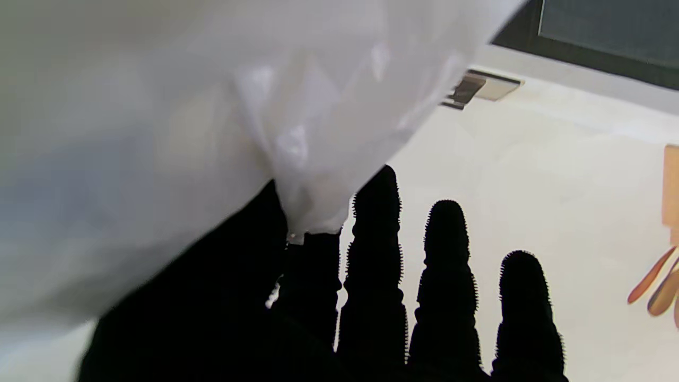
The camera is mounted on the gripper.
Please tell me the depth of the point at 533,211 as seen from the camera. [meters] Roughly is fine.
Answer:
0.28 meters
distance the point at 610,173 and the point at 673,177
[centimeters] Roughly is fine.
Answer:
6 centimeters
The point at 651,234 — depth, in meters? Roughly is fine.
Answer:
0.28 meters
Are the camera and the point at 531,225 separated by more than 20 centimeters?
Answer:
yes
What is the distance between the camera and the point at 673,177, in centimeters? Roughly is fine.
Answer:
28 centimeters
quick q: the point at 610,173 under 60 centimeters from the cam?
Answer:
yes
